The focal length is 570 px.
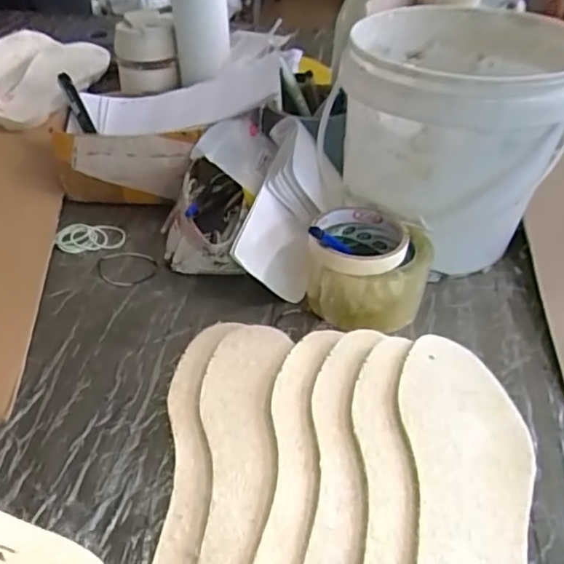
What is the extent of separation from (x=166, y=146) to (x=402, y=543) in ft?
1.51

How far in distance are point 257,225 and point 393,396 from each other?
0.683ft

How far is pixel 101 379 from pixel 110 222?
24.4 centimetres

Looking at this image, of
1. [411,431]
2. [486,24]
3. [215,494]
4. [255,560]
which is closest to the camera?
[255,560]

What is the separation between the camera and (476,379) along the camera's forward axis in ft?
1.54

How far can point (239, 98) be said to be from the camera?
71.9 cm

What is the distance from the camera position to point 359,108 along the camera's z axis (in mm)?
532

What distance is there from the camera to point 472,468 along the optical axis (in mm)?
402

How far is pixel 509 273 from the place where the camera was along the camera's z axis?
60.8 cm

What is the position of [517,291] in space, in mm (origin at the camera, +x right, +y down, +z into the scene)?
(226, 11, 586)

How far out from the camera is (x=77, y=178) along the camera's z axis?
66.4cm

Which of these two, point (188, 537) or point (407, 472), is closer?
point (188, 537)

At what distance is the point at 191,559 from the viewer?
0.34 meters

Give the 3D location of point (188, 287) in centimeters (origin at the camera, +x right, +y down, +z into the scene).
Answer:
(-9.5, 0.6, 57.3)

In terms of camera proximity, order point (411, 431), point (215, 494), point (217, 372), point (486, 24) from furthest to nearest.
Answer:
point (486, 24), point (217, 372), point (411, 431), point (215, 494)

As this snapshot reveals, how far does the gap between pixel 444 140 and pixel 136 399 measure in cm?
33.0

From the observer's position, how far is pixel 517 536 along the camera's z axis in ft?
1.21

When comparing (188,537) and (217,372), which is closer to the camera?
(188,537)

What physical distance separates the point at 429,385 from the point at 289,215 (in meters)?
0.22

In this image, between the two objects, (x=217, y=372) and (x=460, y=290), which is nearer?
(x=217, y=372)

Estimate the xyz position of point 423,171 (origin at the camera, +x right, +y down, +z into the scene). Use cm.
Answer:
(12.1, -9.4, 52.7)

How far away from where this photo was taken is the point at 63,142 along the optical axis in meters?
0.64

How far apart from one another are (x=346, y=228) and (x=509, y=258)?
0.610 ft
